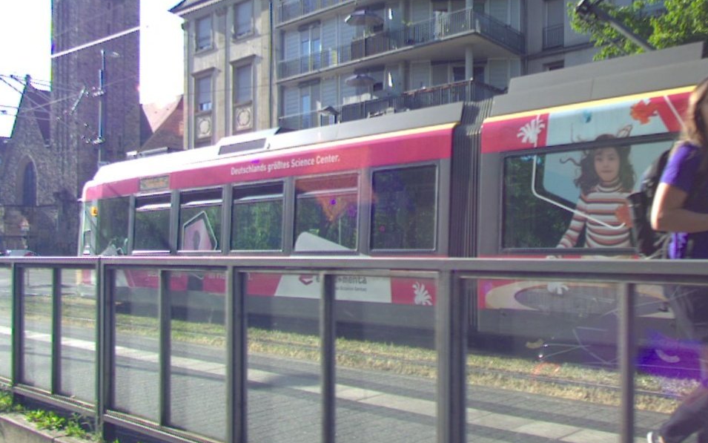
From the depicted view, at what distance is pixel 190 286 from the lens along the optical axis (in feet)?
46.6

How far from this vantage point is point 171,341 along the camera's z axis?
11.2m

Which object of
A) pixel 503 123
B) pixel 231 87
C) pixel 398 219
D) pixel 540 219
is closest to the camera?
pixel 540 219

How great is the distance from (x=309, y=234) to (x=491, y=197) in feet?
17.2

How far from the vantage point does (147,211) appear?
15.7 meters

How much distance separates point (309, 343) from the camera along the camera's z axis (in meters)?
10.6

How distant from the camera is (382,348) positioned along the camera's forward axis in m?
10.2

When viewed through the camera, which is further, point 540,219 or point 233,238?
point 233,238

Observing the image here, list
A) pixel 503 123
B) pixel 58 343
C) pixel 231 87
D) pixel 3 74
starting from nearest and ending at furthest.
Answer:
1. pixel 58 343
2. pixel 503 123
3. pixel 3 74
4. pixel 231 87

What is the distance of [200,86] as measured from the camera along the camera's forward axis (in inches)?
1727

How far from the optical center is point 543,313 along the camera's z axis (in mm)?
8516

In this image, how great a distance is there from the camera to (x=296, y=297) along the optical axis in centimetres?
1194

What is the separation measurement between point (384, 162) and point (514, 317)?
119 inches

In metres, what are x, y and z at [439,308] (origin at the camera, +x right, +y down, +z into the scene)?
(1.15, 1.12, 9.72)

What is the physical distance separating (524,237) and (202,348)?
15.2 ft

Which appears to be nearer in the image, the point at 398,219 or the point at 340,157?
the point at 398,219

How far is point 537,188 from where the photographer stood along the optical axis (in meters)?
8.77

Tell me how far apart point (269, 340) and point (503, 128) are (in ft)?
15.4

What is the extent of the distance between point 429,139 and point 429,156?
0.75ft

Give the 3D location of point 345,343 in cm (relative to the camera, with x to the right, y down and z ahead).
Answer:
(-10, 173, 1082)

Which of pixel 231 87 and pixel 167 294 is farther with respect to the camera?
pixel 231 87

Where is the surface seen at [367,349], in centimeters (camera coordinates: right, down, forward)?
(20, 170, 1006)

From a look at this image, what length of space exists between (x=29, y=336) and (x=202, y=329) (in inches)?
175
